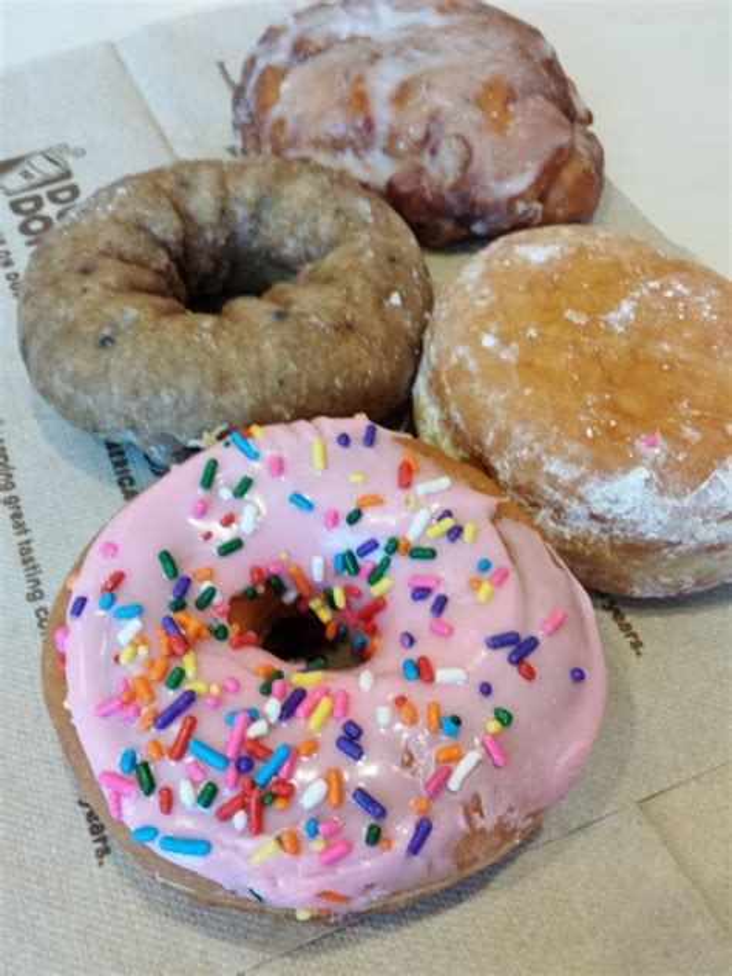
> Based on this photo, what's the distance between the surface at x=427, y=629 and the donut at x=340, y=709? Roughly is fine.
approx. 2cm
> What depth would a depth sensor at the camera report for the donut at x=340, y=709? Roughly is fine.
approx. 26cm
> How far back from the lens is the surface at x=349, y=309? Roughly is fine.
approx. 32cm
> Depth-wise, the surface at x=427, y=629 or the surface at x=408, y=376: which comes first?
the surface at x=427, y=629
